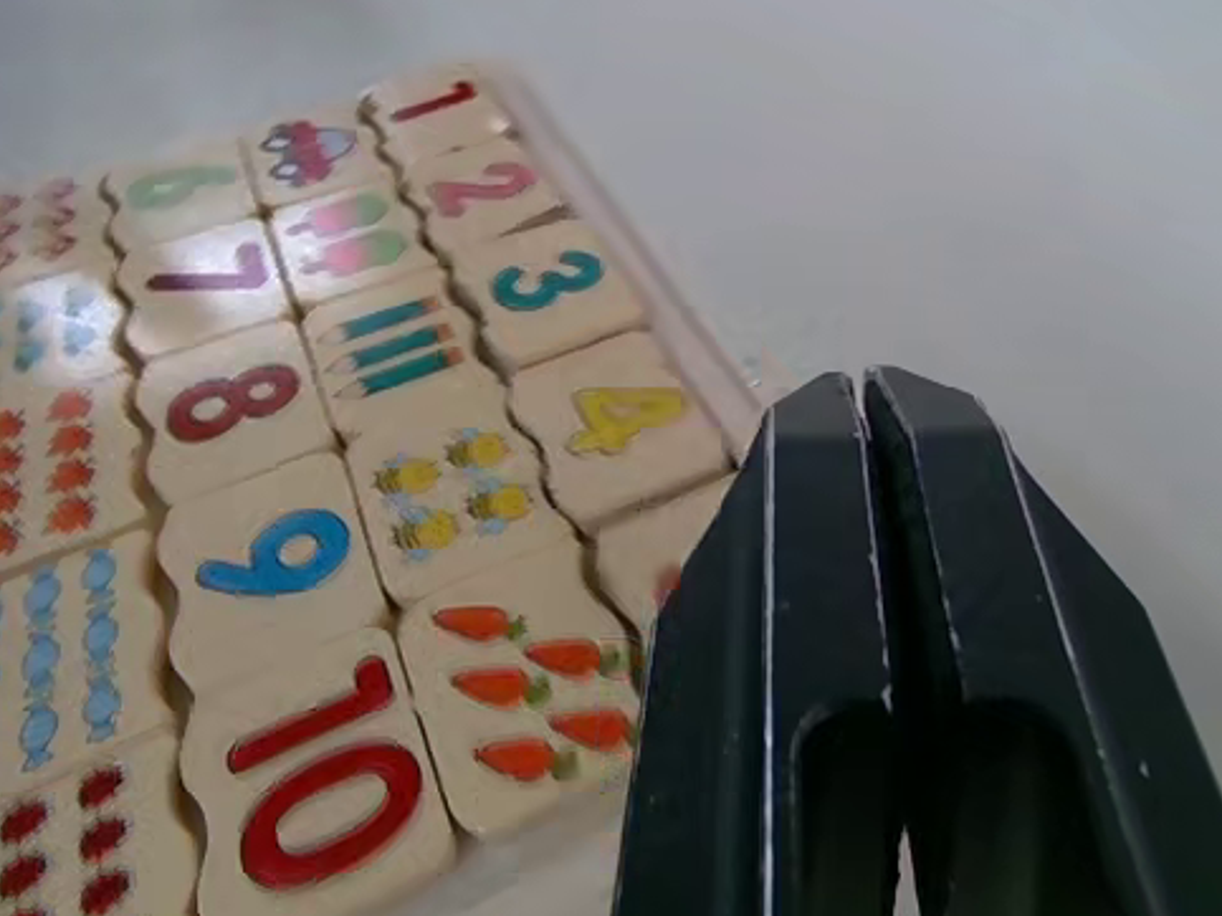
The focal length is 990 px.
Operator: What's the number tile seen at (517,656)'s width? I need it in inches.
Robot: 1.1
Operator: Is the puzzle board or the number tile seen at (517,656) the nearer one?
Robot: number tile
